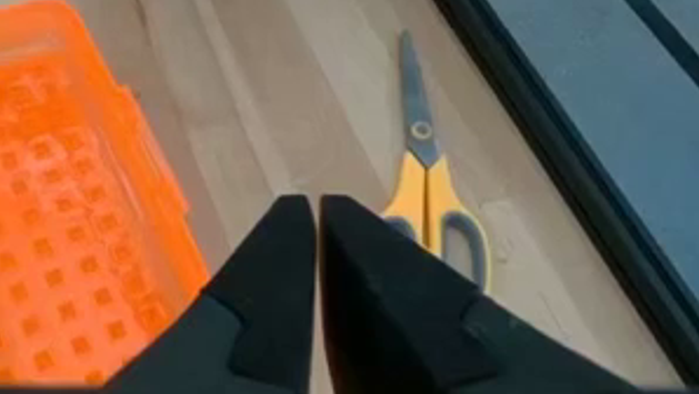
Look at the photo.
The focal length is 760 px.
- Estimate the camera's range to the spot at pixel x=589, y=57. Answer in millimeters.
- About 1980 mm.
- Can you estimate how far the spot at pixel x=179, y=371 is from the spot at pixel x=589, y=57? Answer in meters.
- About 2.045 m.
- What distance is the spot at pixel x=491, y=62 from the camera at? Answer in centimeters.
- About 49.0 cm.
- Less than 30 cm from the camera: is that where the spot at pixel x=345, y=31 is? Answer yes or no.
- No.
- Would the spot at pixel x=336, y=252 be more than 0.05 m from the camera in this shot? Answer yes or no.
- Yes.
